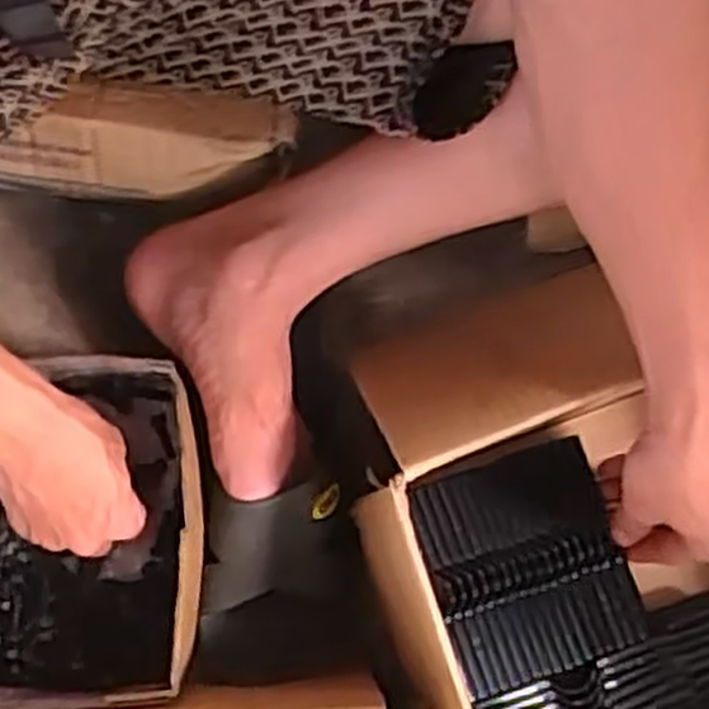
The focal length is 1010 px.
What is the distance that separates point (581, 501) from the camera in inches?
25.53

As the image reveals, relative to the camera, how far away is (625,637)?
64.6 centimetres

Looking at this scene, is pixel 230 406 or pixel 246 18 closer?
pixel 246 18

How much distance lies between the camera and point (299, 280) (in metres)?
0.589

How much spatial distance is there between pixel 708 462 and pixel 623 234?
14.8 cm

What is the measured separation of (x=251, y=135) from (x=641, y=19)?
0.254 metres

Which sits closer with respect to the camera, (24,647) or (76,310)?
(24,647)

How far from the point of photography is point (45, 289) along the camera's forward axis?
2.263 feet

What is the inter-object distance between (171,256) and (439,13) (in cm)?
22.2

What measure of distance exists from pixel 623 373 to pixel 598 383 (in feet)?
0.047

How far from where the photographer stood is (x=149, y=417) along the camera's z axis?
2.216ft

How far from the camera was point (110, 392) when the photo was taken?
66.7cm

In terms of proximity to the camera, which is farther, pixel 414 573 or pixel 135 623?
pixel 135 623

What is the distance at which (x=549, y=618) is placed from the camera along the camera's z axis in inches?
25.63

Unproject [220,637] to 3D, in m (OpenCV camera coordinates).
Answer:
(-0.087, 0.183, 0.655)

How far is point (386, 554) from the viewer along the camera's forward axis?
59.3cm

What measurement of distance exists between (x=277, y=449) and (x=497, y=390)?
5.43 inches

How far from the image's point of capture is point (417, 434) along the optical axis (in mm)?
558

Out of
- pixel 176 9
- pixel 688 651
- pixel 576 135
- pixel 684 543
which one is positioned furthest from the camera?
pixel 688 651

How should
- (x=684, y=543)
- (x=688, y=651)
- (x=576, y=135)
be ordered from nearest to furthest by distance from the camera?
(x=576, y=135), (x=684, y=543), (x=688, y=651)

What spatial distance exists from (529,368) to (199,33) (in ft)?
0.833

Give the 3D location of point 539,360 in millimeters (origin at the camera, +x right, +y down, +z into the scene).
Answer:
(101, 3, 568)

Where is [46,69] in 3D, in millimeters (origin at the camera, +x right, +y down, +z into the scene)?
(-157, -145, 502)
